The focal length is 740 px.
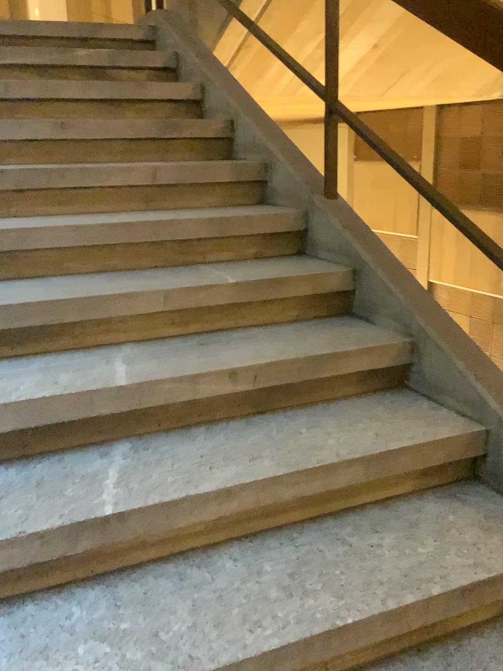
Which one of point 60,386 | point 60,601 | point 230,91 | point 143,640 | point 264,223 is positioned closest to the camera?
point 143,640

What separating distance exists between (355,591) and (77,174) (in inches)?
69.7

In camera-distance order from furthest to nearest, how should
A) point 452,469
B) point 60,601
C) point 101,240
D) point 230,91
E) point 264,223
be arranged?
point 230,91 > point 264,223 > point 101,240 > point 452,469 > point 60,601

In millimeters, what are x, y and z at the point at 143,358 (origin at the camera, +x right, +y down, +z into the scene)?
(-277, 61, 1911)

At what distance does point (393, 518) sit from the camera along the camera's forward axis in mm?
1691

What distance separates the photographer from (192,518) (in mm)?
1538

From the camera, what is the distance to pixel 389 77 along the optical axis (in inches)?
169

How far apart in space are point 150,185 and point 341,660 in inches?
70.8

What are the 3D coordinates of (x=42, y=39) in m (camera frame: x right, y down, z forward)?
(-0.92, -1.31, 3.37)

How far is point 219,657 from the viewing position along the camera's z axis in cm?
125

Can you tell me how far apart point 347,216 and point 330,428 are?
0.89m

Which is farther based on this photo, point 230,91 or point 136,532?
point 230,91

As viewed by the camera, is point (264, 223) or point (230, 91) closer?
point (264, 223)

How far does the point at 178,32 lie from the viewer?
3.61 metres

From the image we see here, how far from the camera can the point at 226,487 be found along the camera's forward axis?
5.12 feet

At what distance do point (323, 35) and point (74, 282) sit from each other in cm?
146

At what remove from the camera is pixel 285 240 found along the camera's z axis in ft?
8.44

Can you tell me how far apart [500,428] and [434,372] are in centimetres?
27

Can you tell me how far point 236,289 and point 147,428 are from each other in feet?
1.81

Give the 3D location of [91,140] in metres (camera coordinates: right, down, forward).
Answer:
(-0.60, -0.73, 2.81)

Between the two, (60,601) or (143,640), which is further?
(60,601)

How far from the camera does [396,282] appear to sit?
216 centimetres

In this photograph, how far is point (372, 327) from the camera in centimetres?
219
